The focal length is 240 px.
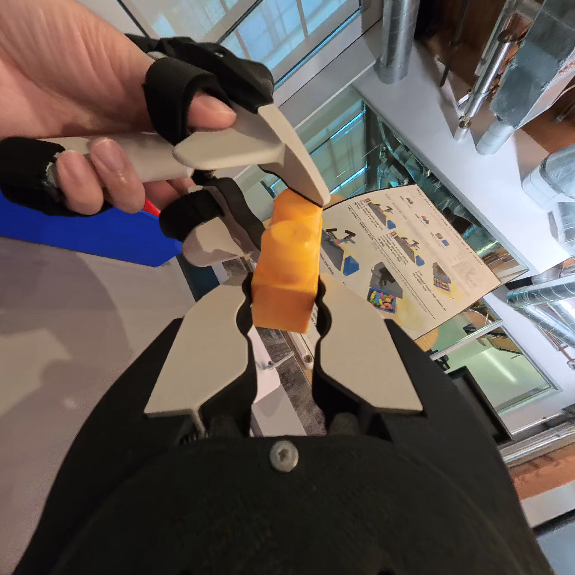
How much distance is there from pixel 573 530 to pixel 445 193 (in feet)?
11.025

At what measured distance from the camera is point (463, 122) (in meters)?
2.287

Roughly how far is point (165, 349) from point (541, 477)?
3.198m

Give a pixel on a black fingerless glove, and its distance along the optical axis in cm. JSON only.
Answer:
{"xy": [29, 171], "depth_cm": 11.0}

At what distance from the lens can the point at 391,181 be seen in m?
4.448

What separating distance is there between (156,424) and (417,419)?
6.5cm

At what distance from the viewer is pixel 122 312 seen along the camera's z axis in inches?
11.93

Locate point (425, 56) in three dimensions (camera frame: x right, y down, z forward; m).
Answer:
(1.537, -2.584, 2.694)

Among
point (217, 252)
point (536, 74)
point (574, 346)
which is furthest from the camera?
point (574, 346)

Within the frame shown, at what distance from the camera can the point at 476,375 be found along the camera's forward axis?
3.690 m

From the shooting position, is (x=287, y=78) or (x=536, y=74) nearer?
(x=536, y=74)

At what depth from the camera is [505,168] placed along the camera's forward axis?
2.332 m

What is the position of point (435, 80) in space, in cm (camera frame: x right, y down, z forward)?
(161.3, -226.4, 263.4)

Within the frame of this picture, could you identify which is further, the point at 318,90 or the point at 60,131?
the point at 318,90

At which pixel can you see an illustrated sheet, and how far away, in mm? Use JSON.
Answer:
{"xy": [404, 249], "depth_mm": 450}

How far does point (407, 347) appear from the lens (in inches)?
3.20

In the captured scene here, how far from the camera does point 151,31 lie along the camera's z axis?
80.90 inches

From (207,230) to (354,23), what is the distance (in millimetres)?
3952

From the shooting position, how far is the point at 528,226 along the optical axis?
221.3 cm
